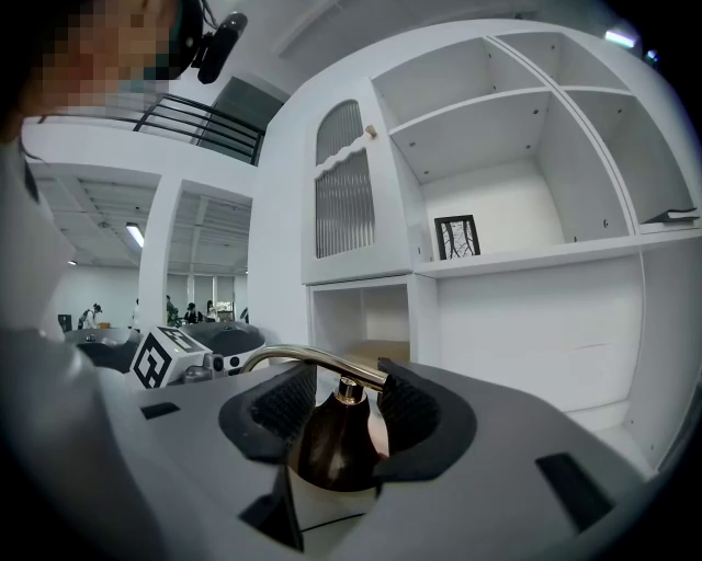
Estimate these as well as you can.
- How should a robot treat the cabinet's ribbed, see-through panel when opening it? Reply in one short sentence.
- Pull gently on the small knob and avoid pressing or knocking the ribbed panel.
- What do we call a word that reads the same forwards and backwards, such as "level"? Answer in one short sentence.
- It is called a palindrome.
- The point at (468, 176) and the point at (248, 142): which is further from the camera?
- The point at (248, 142).
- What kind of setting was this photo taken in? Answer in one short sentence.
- It is a large indoor space with shelving and people working in the background.
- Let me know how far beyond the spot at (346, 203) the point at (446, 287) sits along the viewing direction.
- 8.0 centimetres.
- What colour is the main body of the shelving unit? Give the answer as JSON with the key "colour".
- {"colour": "white"}
